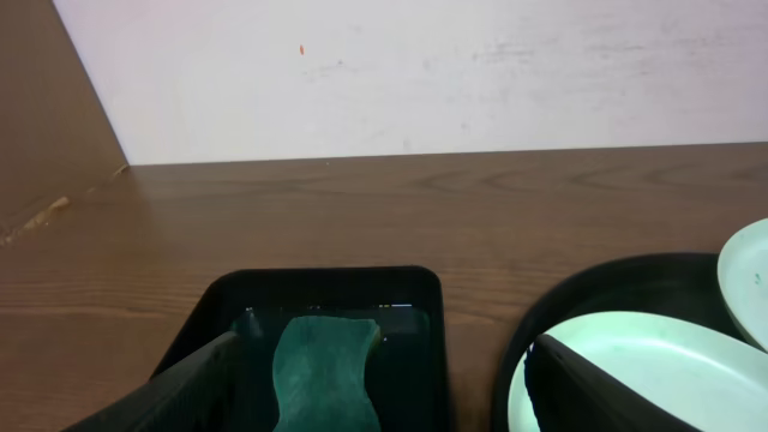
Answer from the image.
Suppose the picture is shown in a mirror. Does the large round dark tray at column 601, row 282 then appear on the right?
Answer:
No.
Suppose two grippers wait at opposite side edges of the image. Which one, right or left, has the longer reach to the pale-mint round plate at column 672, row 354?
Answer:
Left.
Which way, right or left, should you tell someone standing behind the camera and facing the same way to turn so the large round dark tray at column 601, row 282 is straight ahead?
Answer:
Right.
